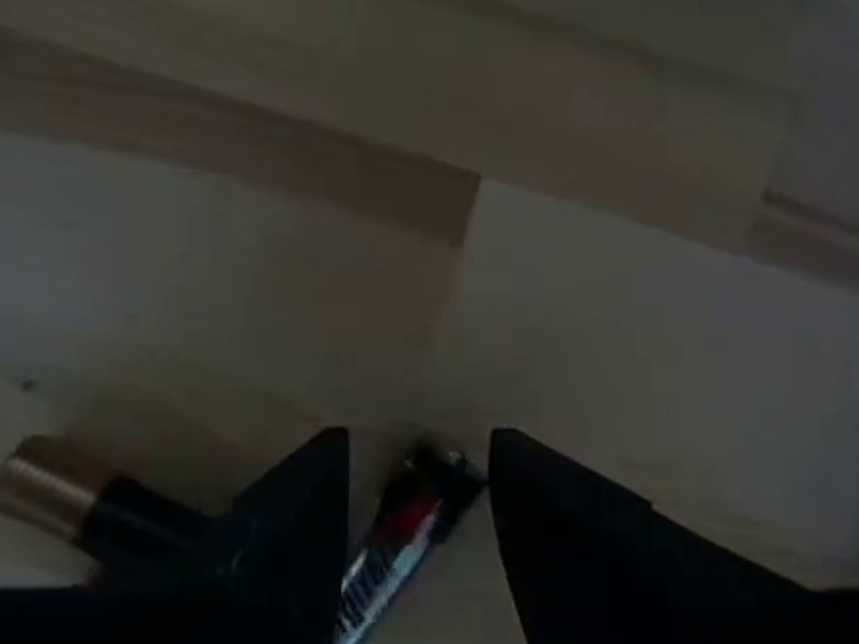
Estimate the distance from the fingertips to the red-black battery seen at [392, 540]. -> 2.0 centimeters in a straight line.
